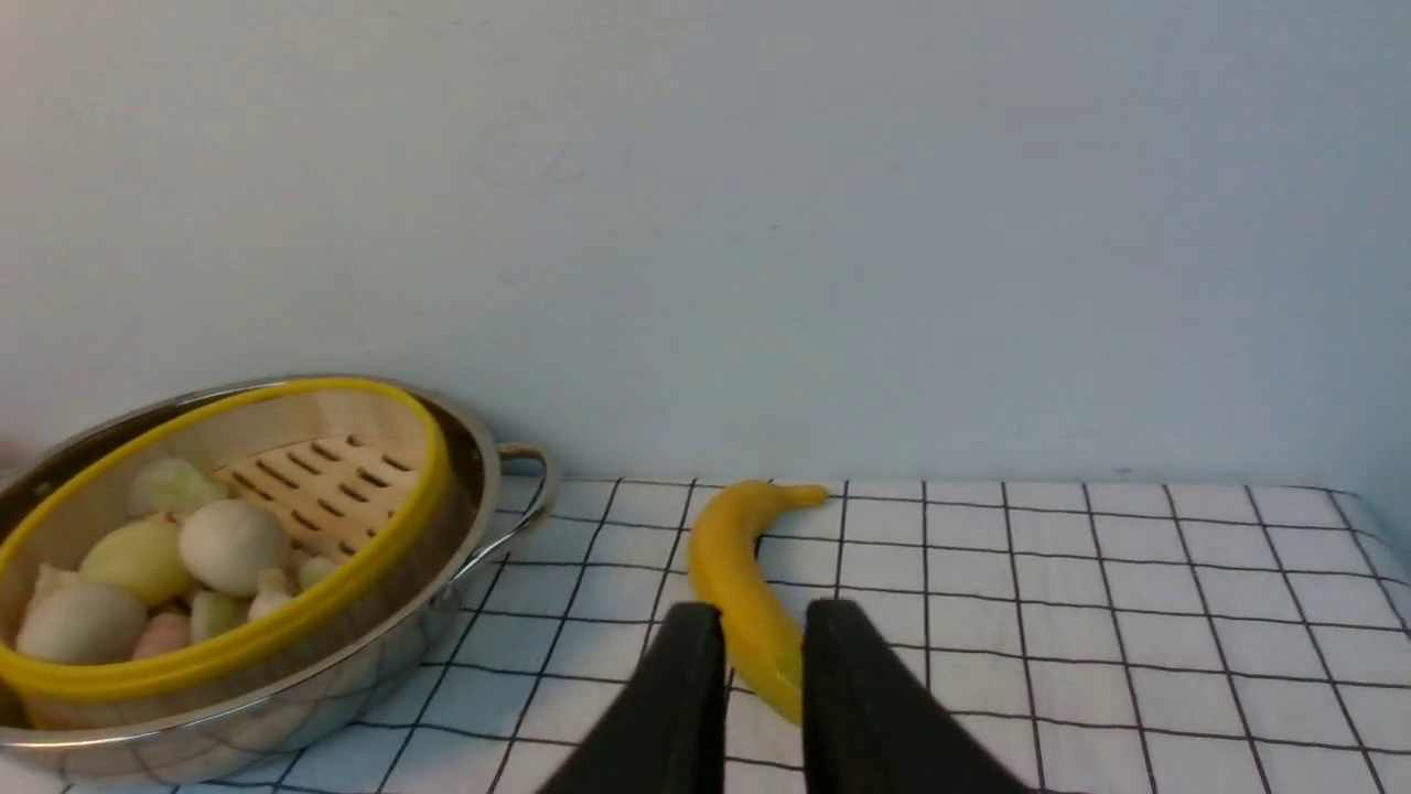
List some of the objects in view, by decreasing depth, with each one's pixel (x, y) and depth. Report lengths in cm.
yellow rimmed basket: [357, 472], 58.4 cm
white round vegetable: [172, 484], 56.7 cm
white round vegetable: [141, 557], 49.0 cm
yellow banana: [763, 643], 48.1 cm
white round vegetable: [224, 544], 48.0 cm
white round vegetable: [273, 593], 46.4 cm
white round vegetable: [81, 622], 45.2 cm
metal bowl: [302, 708], 44.2 cm

